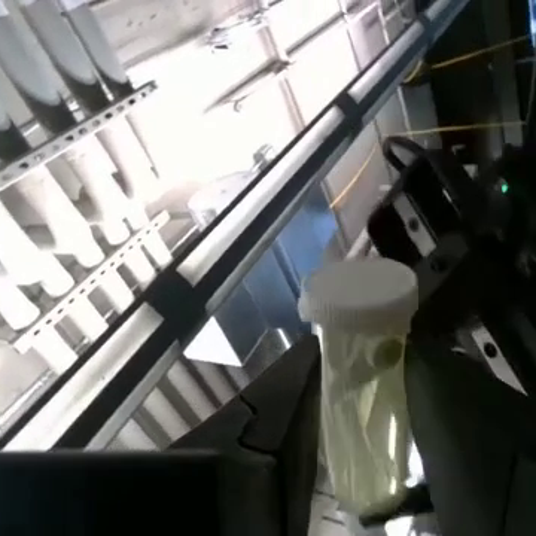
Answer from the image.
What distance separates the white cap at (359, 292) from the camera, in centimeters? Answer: 10 centimeters.
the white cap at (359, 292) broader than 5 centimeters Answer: No.
